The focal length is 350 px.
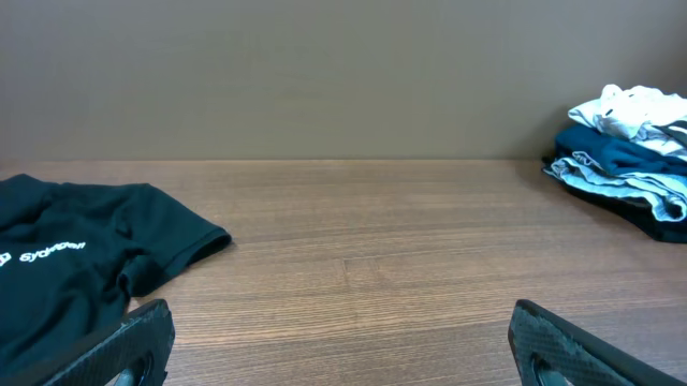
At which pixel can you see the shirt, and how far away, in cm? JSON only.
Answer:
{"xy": [75, 257], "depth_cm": 34.2}

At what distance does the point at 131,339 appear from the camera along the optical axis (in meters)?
0.077

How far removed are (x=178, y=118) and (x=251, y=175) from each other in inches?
5.82

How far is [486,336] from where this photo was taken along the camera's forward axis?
31.2 centimetres

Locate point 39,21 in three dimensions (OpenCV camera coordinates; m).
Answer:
(-0.405, -0.229, 0.459)

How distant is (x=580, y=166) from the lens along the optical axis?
21.82 inches

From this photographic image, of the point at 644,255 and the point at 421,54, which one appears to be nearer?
the point at 644,255

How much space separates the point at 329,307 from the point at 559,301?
0.239m

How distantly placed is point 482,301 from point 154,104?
0.535 meters

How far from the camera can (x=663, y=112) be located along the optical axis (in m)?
0.546

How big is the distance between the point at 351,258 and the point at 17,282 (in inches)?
12.61

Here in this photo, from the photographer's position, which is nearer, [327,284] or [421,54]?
[327,284]

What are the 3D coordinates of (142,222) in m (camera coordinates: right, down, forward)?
(-0.240, 0.034, 0.411)

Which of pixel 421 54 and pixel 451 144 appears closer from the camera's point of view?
pixel 421 54

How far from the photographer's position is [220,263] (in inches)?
14.65

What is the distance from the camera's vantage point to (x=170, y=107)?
545mm

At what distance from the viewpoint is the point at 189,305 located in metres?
0.319

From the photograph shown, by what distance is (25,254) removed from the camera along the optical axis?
1.163ft
